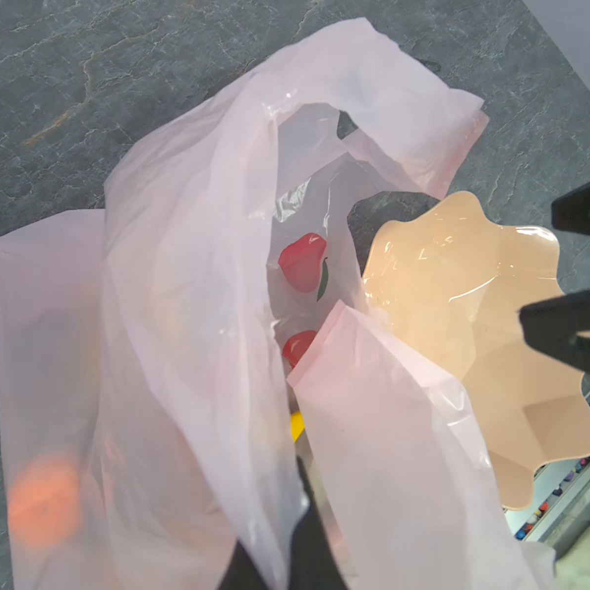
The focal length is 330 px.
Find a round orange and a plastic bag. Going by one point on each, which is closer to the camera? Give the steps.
Round orange: pixel (44, 500), depth ≈ 26.4 cm
Plastic bag: pixel (205, 256), depth ≈ 8.0 cm
Depths: 8.0 < 26.4
Closer: plastic bag
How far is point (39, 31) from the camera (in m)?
0.352
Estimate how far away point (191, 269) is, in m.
0.079
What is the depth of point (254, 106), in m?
0.111
